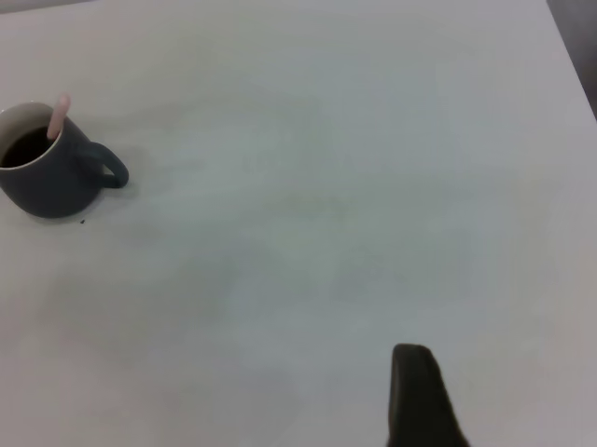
What's the straight distance from the cup at <52, 182> over to the surface at <409, 210>?
[1] 21cm
[2] 13cm
[3] 33cm
Answer:
[3]
What's the straight distance from the surface at <520, 17> over to the surface at <354, 202>?
[1] 17cm
[2] 32cm
[3] 9cm
Answer:
[2]
What's the straight distance from the surface at <80, 343> over to the surface at <246, 99>?
[1] 15cm
[2] 31cm
[3] 131cm
[4] 63cm
Answer:
[2]
What's the straight distance from the surface at <43, 250> over to the surface at <197, 138>?
[1] 7cm
[2] 12cm
[3] 19cm
Answer:
[3]
Is the camera closer to the surface at <80, 343> than to the surface at <520, 17>?
[1] No
[2] Yes
Answer:
[2]
At what distance from the camera does the surface at <197, 138> appear?
[1] 61cm
[2] 28cm
Answer:
[1]
I'd like the distance from the camera to the surface at <354, 202>.
[1] 83cm
[2] 55cm
Answer:
[2]
